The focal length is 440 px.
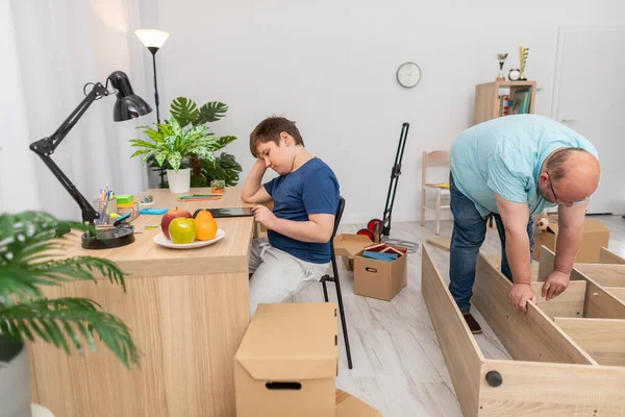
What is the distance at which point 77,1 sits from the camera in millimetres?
2441

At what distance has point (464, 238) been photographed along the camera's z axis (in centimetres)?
203

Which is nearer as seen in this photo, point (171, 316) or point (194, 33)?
point (171, 316)

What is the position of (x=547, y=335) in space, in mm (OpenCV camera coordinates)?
(762, 411, 1427)

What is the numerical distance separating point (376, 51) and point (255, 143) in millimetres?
2900

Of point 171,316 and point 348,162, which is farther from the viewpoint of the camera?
point 348,162

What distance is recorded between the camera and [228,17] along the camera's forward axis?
3.88 meters

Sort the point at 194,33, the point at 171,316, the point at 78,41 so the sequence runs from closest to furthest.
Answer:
1. the point at 171,316
2. the point at 78,41
3. the point at 194,33

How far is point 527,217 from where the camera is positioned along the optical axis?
5.12ft

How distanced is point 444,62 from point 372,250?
7.92 feet

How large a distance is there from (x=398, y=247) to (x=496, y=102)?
1958 mm

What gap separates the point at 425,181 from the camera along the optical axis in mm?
4309

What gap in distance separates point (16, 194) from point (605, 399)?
2158 mm

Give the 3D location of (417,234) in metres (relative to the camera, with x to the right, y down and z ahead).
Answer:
(0.94, 0.23, 3.95)

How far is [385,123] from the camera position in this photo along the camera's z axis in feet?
13.9

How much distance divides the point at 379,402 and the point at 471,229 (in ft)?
2.86

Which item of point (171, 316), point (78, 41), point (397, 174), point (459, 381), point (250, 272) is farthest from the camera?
point (397, 174)

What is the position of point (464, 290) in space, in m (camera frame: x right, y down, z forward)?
(0.72, 0.39, 2.08)

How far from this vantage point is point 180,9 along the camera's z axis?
150 inches

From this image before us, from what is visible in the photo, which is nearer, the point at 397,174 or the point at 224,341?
the point at 224,341

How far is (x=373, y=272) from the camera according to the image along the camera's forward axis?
246cm

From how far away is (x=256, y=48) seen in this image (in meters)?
3.95

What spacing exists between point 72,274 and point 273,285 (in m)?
0.80
